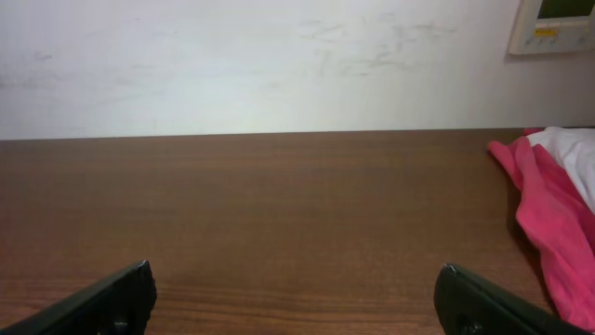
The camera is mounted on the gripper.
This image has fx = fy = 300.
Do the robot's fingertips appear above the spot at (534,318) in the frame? yes
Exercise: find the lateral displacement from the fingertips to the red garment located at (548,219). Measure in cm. 29.1 to the right
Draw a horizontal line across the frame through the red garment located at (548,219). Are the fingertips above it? no
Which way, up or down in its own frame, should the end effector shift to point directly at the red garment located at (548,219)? down
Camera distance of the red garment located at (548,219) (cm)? 34.4
